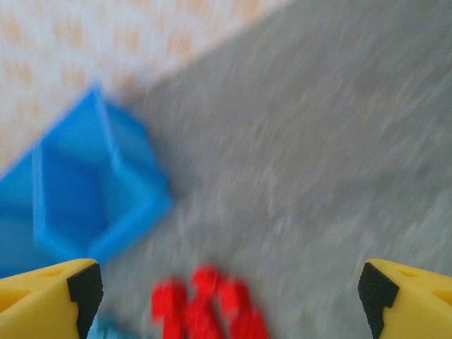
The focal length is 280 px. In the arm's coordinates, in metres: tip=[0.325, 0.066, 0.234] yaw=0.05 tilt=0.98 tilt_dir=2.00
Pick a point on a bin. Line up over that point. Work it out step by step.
Bin: at (78, 191)
Spot straight below the gripper: (340, 284)
Error right in the image ≈ -0.383 m
Error up in the image ≈ 0.148 m
Image right, in the arm's axes = (cos(yaw), sin(yaw)) = (cos(0.05), sin(0.05)) = (0.999, 0.050)
Image up, in the arm's axes = (-sin(yaw), cos(yaw)) = (-0.050, 0.999)
Move = error right × image right + error up × image up = -0.383 × (0.999, 0.050) + 0.148 × (-0.050, 0.999) = (-0.390, 0.129) m
Goal = tip + move = (0.325, 0.066) + (-0.390, 0.129) = (-0.065, 0.195) m
Distance to move = √((-0.390)² + 0.129²) = 0.411 m
Lined up already (within 0.02 m)? 0.411 ≥ 0.02, so no
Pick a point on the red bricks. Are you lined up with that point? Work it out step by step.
Red bricks: at (205, 307)
Spot straight below the gripper: (340, 284)
Error right in the image ≈ -0.146 m
Error up in the image ≈ -0.022 m
Image right, in the arm's axes = (cos(yaw), sin(yaw)) = (cos(0.05), sin(0.05)) = (0.999, 0.050)
Image up, in the arm's axes = (-sin(yaw), cos(yaw)) = (-0.050, 0.999)
Move = error right × image right + error up × image up = -0.146 × (0.999, 0.050) + (-0.022) × (-0.050, 0.999) = (-0.145, -0.029) m
Goal = tip + move = (0.325, 0.066) + (-0.145, -0.029) = (0.180, 0.037) m
Distance to move = √((-0.145)² + (-0.029)²) = 0.148 m
Lined up (within 0.02 m)? 0.148 ≥ 0.02, so no
